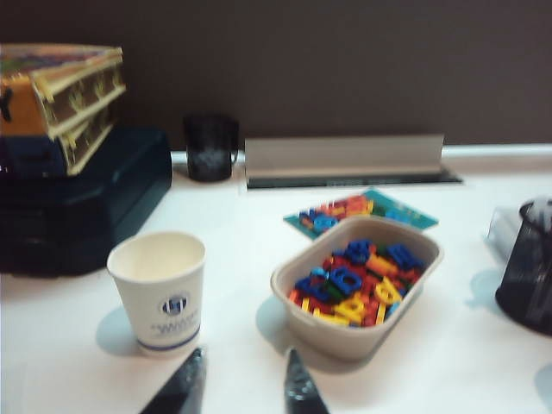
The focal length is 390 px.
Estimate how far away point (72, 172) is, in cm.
43.7
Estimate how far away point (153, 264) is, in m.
0.34
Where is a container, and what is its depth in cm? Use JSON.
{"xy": [528, 266], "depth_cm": 36.1}
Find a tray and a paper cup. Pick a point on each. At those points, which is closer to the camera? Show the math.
Tray: at (298, 289), depth ~ 36.8 cm
Paper cup: at (160, 292), depth ~ 28.8 cm
Depths: 28.8 < 36.8
Closer: paper cup
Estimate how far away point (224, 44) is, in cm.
63.4
